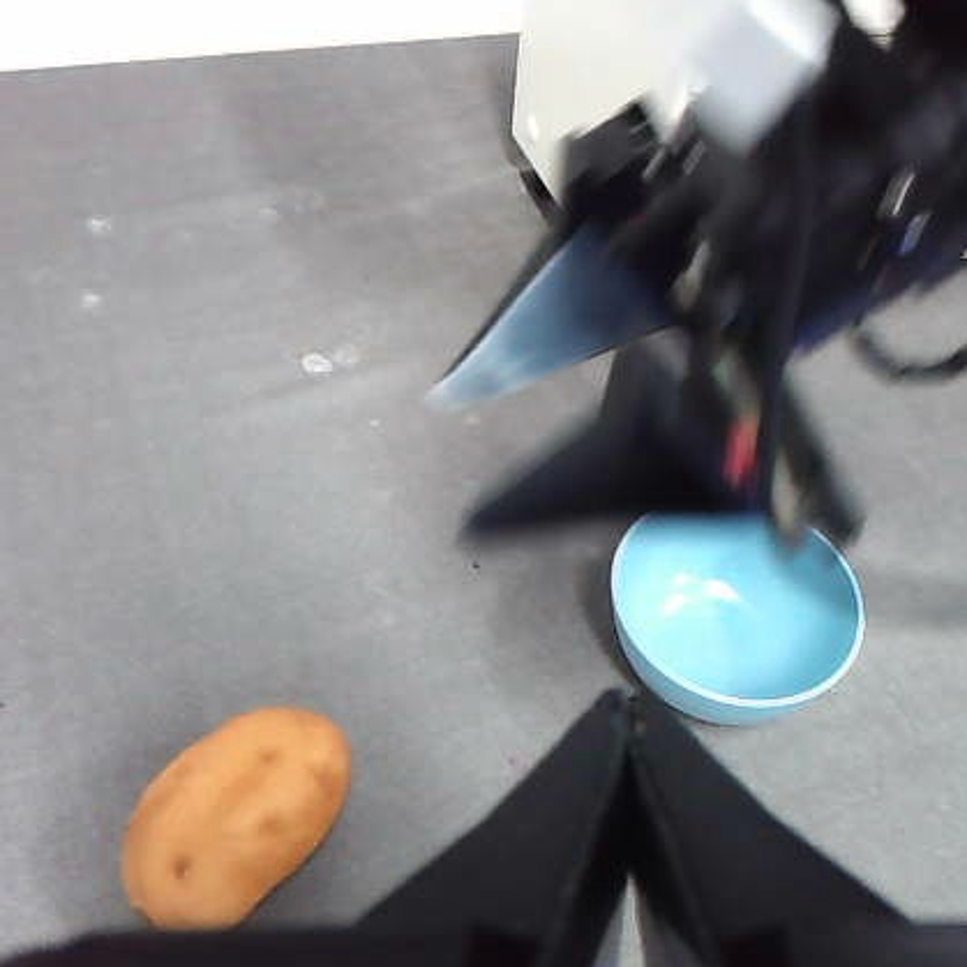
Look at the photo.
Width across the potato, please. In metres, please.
0.063 metres
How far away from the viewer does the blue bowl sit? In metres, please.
0.537 metres
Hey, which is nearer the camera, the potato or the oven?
The potato
